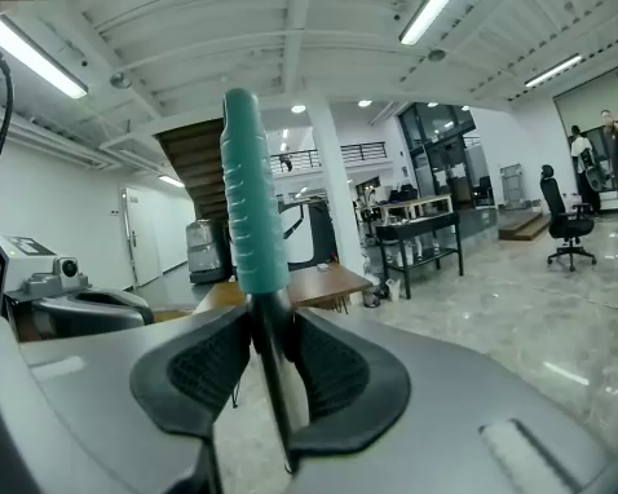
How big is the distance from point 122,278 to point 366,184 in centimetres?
587.7

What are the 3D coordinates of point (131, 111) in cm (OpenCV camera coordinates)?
(-218.3, -160.9, 142.1)

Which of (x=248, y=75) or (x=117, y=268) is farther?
(x=117, y=268)

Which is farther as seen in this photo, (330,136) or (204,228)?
(204,228)

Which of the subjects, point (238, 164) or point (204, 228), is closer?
point (238, 164)

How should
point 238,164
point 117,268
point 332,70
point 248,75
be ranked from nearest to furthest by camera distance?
point 238,164 < point 248,75 < point 332,70 < point 117,268

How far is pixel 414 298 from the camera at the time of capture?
87.24 inches

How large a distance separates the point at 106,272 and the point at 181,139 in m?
2.509

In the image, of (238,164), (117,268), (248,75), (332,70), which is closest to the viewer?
(238,164)

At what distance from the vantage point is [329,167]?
6.958 feet

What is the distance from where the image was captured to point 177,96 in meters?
1.537

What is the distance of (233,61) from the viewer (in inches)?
51.88

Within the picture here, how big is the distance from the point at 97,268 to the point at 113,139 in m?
1.979

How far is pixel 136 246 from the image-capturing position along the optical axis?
2.918m

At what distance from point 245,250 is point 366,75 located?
3108 mm

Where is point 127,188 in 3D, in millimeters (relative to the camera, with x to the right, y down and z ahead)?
(-3477, -998, 2654)

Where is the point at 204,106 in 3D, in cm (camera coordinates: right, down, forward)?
(-119.1, -162.8, 169.5)

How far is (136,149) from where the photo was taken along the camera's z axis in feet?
7.101

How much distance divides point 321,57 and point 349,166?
3228 millimetres

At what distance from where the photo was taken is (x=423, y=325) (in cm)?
172.6

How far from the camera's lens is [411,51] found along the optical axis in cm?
156.5

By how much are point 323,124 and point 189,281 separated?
3399mm

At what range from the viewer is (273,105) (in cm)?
201.8
